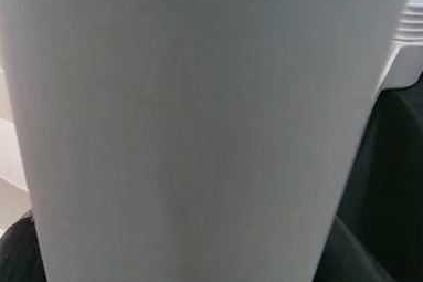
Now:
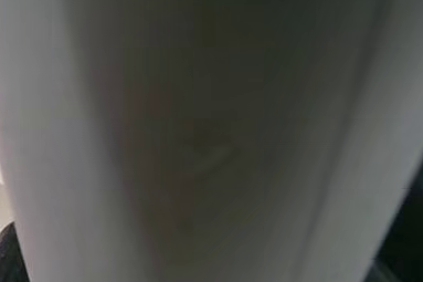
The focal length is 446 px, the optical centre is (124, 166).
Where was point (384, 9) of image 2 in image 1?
out of view
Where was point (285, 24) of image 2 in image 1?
out of view
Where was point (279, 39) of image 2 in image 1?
out of view
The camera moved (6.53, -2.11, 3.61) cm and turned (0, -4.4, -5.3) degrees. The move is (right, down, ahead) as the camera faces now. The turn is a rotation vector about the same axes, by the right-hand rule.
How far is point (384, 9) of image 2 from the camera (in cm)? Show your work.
Same point in image 1: out of view, so can't triangulate
Estimated depth: about 4.4 cm
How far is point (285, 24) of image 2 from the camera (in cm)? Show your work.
Same point in image 1: out of view, so can't triangulate
Estimated depth: about 4.4 cm
